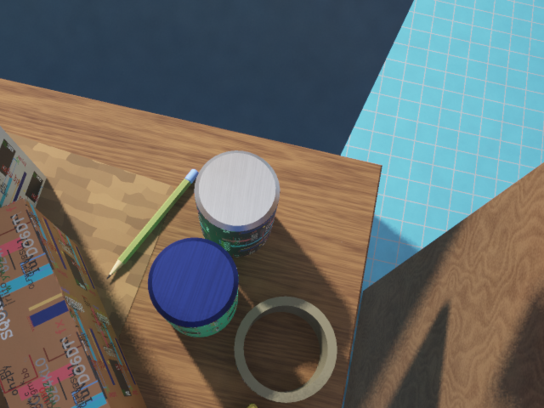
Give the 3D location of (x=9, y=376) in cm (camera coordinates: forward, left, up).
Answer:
(38.7, 17.8, -11.7)

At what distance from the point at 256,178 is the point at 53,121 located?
0.858 ft

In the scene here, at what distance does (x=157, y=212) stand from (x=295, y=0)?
378 mm

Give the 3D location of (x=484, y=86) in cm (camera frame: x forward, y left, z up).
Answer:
(152.7, -57.0, 31.5)

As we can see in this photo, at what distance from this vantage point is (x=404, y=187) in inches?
56.07

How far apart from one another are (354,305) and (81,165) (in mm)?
319

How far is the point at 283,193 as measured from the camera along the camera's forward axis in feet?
1.99

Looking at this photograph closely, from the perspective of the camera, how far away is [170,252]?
1.536 feet

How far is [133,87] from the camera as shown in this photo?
113.2cm

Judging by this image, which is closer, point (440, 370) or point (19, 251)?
point (19, 251)

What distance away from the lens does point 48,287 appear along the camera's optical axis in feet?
1.33

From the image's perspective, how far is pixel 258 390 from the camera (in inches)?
19.66

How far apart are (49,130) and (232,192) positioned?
0.816 feet

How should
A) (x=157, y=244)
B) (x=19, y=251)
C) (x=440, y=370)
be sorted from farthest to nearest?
(x=440, y=370), (x=157, y=244), (x=19, y=251)

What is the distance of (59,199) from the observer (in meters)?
0.59

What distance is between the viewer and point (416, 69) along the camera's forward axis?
5.016 feet
